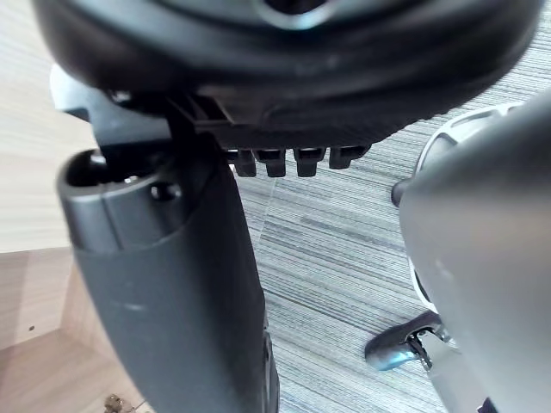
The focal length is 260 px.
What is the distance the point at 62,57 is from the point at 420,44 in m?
0.06

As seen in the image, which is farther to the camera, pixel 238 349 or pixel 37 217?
pixel 37 217

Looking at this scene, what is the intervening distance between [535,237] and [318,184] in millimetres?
514

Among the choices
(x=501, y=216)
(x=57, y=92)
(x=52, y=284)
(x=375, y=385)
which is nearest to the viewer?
(x=57, y=92)

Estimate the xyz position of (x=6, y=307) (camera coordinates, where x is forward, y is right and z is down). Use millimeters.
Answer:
(579, -624, 225)

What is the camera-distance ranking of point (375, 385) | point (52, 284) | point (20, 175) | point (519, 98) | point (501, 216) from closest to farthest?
point (501, 216), point (20, 175), point (519, 98), point (375, 385), point (52, 284)

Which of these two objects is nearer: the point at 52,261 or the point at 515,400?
the point at 515,400

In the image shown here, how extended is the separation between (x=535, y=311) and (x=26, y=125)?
1.283ft

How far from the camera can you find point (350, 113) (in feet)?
0.18

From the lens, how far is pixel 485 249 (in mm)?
112

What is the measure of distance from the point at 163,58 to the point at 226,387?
0.253 feet

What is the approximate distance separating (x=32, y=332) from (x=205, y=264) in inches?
35.41

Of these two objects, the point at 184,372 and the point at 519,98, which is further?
the point at 519,98

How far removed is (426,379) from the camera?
55.0 centimetres

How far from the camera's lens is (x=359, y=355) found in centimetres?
58.6

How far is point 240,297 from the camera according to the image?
69 millimetres

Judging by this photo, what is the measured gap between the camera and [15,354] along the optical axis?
0.57 meters

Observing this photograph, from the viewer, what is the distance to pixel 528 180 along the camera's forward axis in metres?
0.10

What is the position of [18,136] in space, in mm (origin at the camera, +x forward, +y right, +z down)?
(245, -250, -70)

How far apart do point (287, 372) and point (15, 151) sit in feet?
2.14

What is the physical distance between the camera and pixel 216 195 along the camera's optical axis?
0.06 metres

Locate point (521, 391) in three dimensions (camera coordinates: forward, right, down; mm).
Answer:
(103, 99, 75)

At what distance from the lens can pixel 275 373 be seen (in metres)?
0.11
